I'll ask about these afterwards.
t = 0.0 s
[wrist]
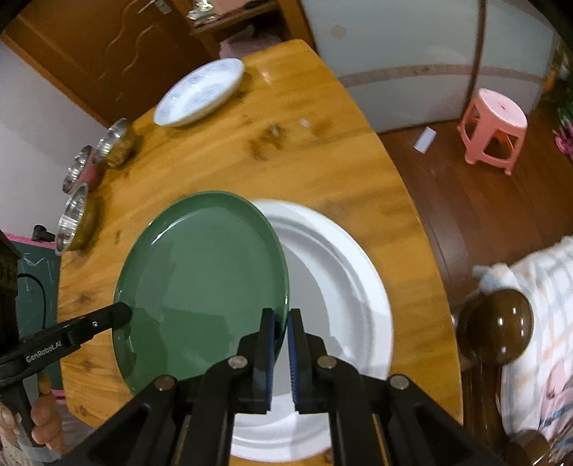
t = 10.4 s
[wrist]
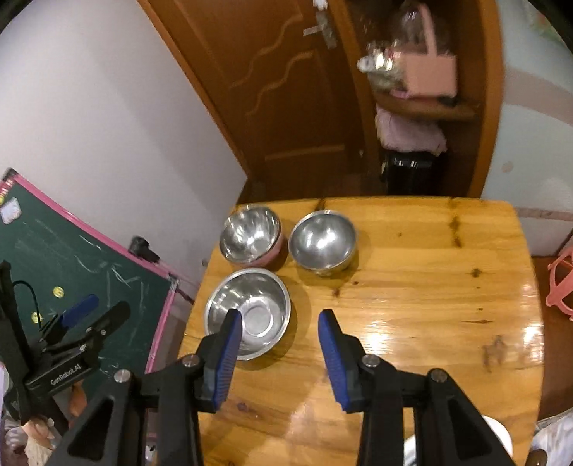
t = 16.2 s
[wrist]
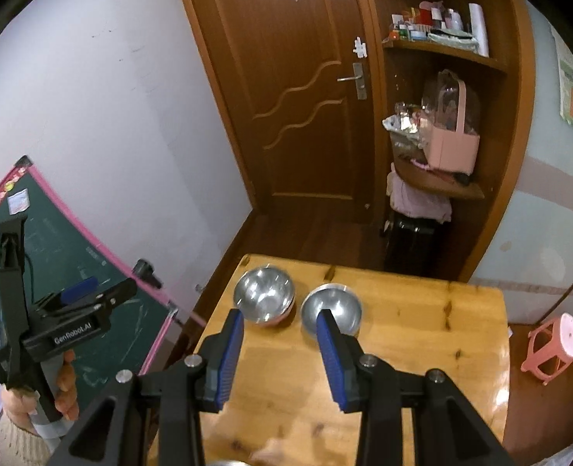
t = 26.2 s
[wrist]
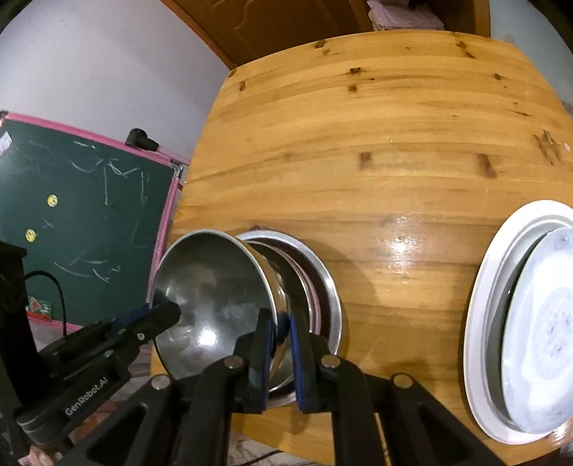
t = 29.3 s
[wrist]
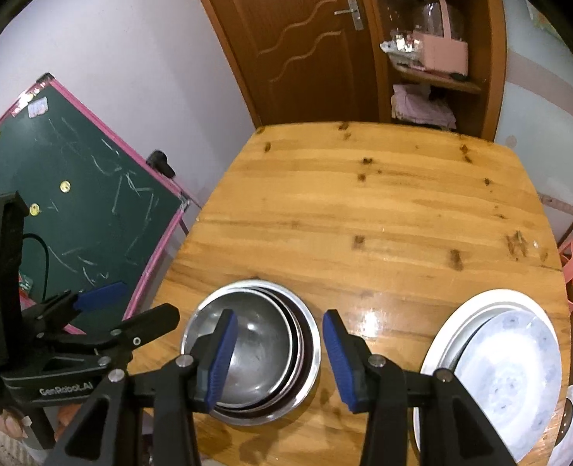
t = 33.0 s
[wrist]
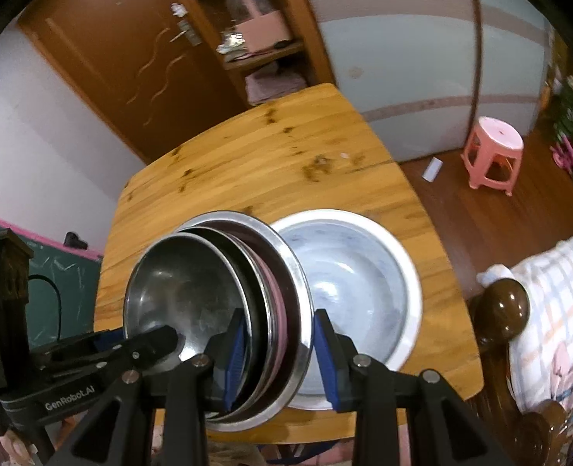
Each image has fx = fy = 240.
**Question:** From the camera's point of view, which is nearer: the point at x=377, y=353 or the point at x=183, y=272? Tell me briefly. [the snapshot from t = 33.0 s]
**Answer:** The point at x=183, y=272, I think.

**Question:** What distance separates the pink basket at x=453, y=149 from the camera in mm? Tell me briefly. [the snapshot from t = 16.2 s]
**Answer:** About 583 mm from the camera.

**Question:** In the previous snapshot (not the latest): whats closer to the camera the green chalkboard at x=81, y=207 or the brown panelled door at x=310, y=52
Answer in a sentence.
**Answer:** It looks like the green chalkboard is nearer.

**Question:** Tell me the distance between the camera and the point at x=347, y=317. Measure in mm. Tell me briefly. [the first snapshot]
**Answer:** Depth: 165 mm.

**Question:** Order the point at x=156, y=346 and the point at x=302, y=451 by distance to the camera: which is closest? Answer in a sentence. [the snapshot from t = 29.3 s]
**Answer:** The nearer one is the point at x=302, y=451.

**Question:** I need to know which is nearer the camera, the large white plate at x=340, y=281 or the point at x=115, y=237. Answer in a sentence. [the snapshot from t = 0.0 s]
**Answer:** Pretty sure it's the large white plate at x=340, y=281.

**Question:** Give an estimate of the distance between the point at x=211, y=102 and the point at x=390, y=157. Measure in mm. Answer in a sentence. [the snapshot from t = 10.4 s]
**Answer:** The distance is about 1057 mm.

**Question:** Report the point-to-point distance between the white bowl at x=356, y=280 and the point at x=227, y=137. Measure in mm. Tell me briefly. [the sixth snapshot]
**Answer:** About 430 mm apart.

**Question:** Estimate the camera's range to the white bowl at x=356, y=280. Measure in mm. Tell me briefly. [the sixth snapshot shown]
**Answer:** Roughly 239 mm.

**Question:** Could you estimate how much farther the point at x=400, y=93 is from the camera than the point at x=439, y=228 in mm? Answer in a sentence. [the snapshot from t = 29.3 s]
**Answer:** The point at x=400, y=93 sits 640 mm further back.

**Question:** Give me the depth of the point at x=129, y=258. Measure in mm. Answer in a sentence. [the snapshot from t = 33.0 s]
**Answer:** The camera is 422 mm from the point at x=129, y=258.

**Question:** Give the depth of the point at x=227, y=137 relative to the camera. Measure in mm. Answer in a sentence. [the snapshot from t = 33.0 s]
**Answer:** That's 502 mm.

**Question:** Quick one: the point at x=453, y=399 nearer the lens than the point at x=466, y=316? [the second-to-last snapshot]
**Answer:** Yes

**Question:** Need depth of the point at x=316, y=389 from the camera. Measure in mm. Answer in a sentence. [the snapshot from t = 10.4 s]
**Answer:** It's 283 mm away.

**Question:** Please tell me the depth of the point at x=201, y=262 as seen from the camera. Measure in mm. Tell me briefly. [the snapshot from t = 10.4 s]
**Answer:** Close to 1248 mm.

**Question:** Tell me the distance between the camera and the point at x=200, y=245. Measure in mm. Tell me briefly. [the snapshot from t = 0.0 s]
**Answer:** Roughly 174 mm.

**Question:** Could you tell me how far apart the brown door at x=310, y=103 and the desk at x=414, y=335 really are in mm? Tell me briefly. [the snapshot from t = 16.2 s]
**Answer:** 1141 mm

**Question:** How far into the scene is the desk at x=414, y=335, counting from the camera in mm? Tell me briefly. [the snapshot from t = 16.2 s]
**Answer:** Close to 369 mm.

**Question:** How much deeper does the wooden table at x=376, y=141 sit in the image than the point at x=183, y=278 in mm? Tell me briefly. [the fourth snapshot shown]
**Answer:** Estimated 82 mm.

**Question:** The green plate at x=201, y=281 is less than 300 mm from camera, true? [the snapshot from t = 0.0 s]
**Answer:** Yes

